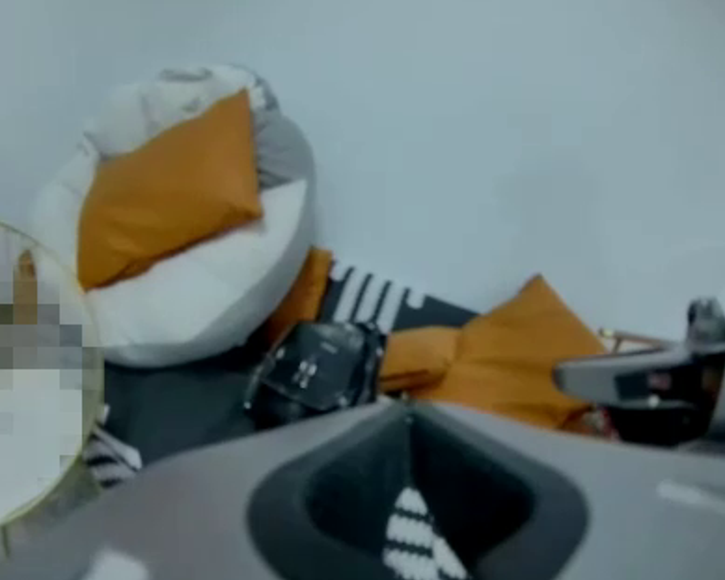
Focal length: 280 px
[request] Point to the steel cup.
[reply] I can't answer that: there isn't a steel cup in the photo.
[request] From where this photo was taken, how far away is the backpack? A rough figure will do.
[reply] 63 centimeters
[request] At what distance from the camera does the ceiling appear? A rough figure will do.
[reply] I don't see the ceiling anywhere in the frame.
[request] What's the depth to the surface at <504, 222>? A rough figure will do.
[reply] 75 centimeters
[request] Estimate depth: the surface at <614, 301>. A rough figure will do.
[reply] 69 centimeters
